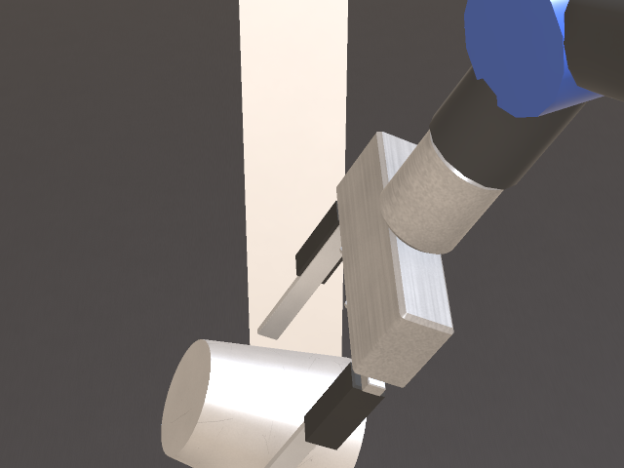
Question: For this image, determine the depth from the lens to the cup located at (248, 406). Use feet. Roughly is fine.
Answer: 2 feet

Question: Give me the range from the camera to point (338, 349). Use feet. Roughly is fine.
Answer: 4 feet

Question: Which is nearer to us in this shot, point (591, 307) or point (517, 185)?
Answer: Point (591, 307)

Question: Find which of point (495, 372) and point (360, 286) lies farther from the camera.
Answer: Point (495, 372)

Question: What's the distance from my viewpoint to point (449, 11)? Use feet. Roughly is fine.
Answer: 12 feet

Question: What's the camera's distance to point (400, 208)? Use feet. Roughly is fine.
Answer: 2 feet

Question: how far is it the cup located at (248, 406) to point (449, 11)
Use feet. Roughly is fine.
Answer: 10 feet

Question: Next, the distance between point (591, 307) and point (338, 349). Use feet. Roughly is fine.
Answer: 4 feet

